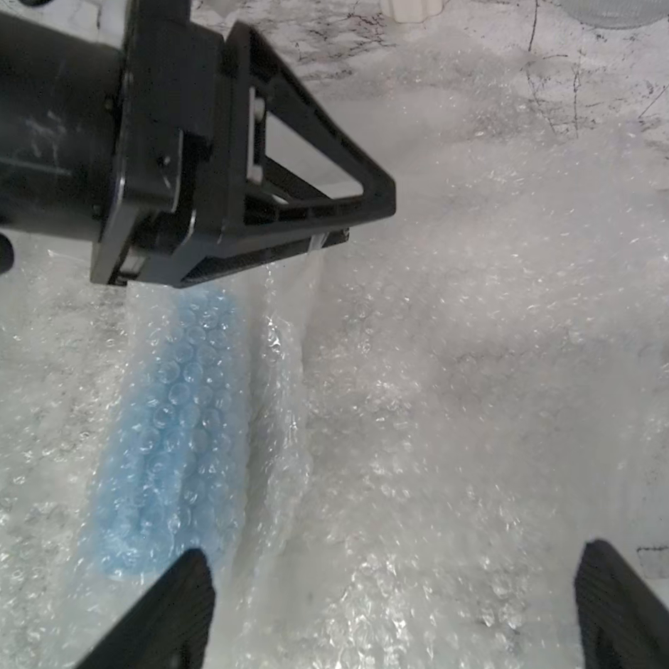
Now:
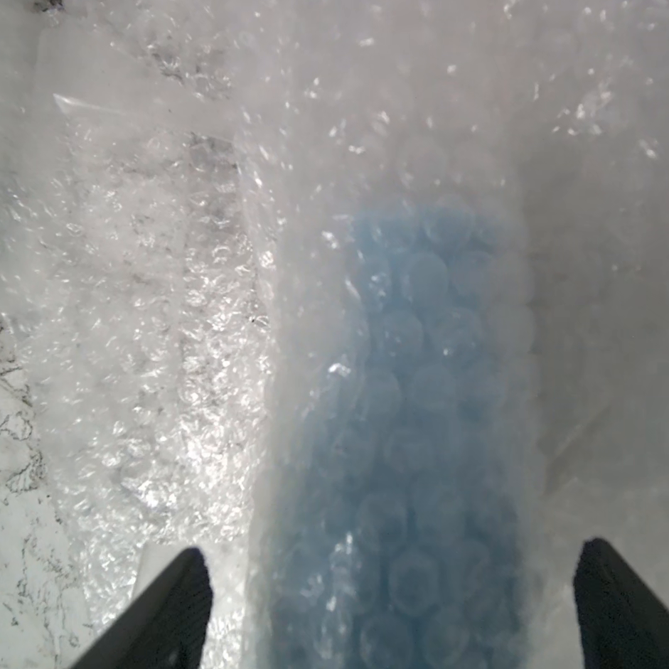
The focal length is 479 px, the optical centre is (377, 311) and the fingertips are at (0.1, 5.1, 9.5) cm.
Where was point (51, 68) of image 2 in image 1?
[27, 259]
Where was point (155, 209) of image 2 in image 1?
[73, 326]
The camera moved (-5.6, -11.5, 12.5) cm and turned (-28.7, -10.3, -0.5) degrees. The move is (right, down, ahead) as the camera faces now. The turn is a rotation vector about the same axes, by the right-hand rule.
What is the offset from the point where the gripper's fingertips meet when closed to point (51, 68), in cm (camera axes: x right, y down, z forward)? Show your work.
Same point in image 1: (27, 259)
Lens distortion: small, but non-square pixels can throw off triangulation
Depth by eye: about 19.8 cm
Right of the camera: about -13.5 cm
Down from the camera: about -9.4 cm
Offset = (right, down, depth) - fingertips = (-13.5, -9.4, 19.8) - (0.1, 5.1, 9.5) = (-13.6, -14.5, 10.3) cm
If I closed now, would that point be between the fingertips? no
